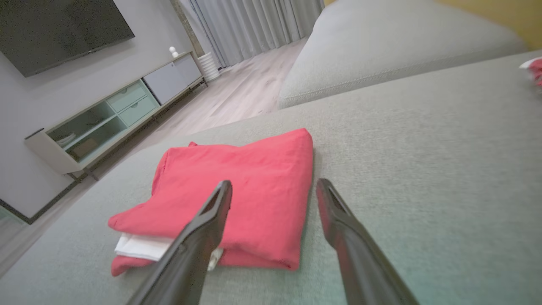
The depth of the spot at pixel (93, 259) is 256 millimetres.
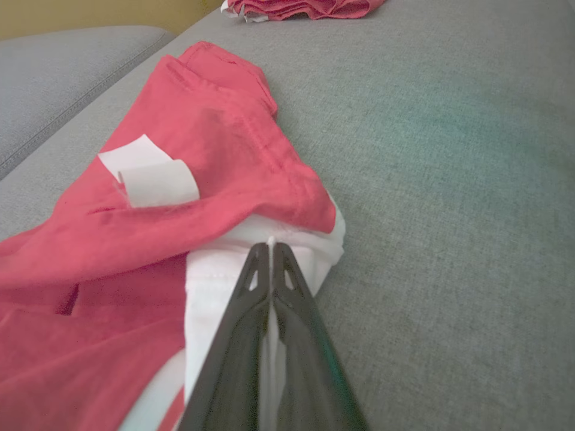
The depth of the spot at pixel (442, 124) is 194 millimetres.
